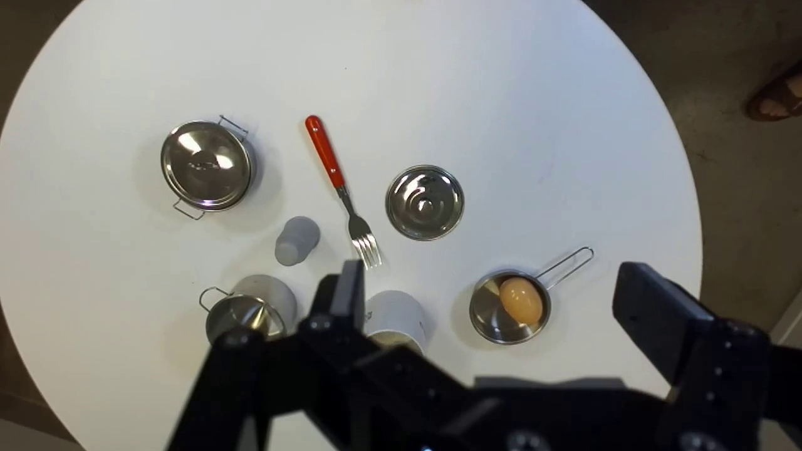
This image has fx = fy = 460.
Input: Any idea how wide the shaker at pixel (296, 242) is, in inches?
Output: 1.4 in.
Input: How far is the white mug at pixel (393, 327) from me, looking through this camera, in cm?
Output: 50.0 cm.
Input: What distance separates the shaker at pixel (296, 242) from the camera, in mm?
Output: 495 mm.
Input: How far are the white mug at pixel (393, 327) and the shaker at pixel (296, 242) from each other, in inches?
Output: 5.5 in.
